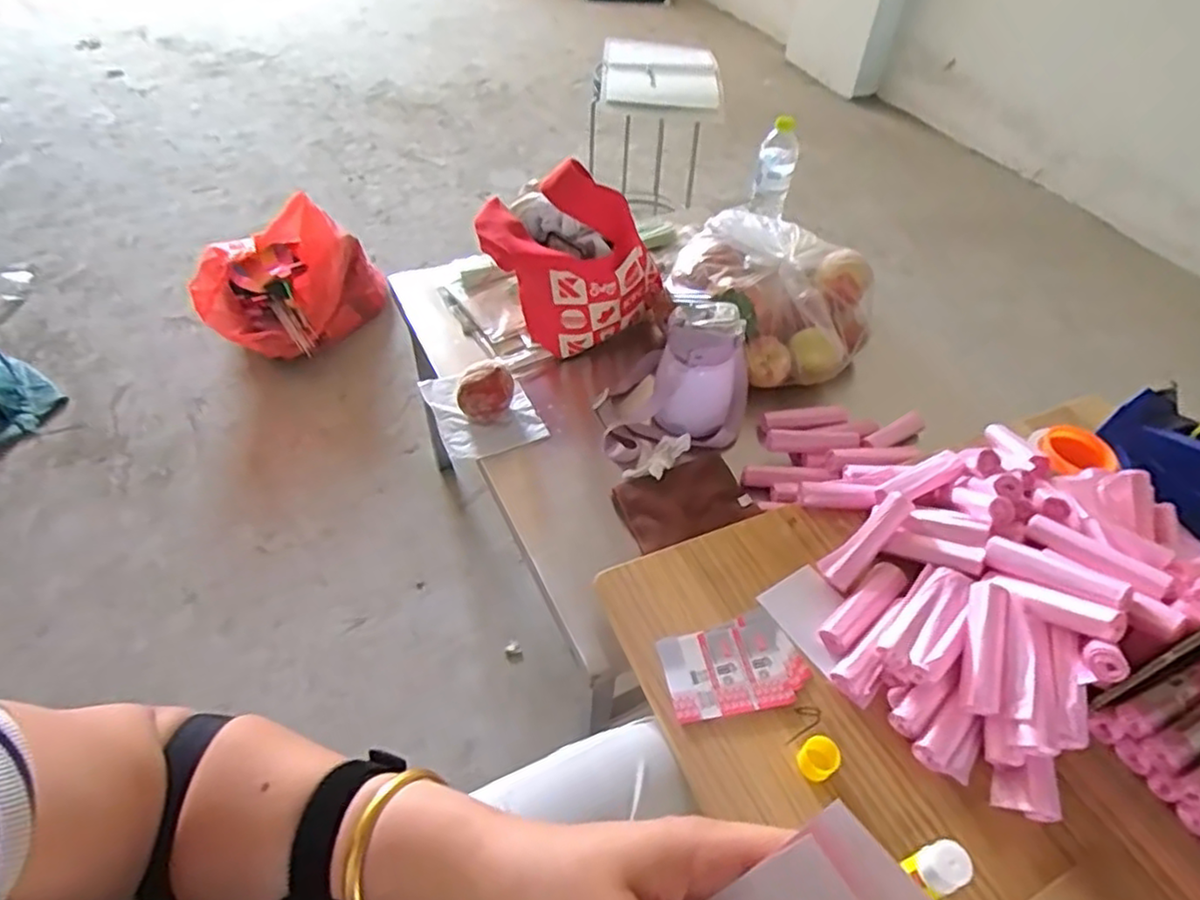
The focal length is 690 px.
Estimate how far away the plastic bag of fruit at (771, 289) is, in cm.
103.2
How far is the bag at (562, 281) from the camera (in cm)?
100.5
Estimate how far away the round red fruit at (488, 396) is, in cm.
93.8
